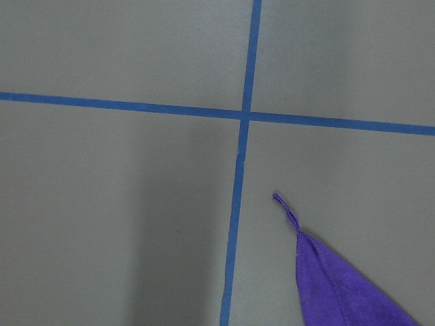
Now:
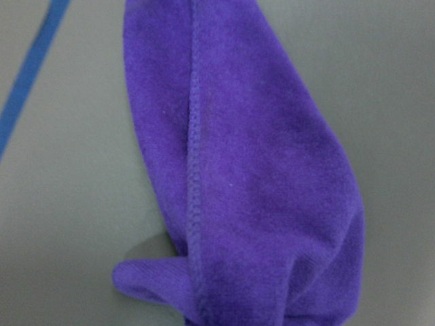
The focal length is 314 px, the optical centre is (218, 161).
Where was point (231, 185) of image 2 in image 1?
out of view
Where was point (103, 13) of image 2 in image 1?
[254, 272]
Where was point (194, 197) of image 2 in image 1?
out of view
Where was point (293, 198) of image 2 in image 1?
out of view
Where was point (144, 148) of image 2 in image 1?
out of view
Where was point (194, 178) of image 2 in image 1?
out of view
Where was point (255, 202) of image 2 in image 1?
out of view
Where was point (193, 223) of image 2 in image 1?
out of view
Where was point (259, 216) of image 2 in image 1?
out of view
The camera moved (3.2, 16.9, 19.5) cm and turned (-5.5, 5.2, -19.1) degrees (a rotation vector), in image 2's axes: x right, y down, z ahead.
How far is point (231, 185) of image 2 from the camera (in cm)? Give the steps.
In image 1: out of view, so can't triangulate
Estimated depth ≈ 16.6 cm
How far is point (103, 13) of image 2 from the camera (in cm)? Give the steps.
In image 1: (254, 272)
Lens distortion: small
Without the rotation = (254, 272) rotated by (5.5, -5.2, 19.1) degrees = (193, 240)
Disparity in y = 240 − 13 = 227 px
Pixels from centre = 240 − 161 = 79 px
Depth = (focal length × move down − pixels from centre × move ahead) ÷ disparity = (314 × 16.9 − 79 × 19.5) ÷ 227 = (5306.6 − 1540.5) ÷ 227 = 3766.1 ÷ 227 = 16.6 cm
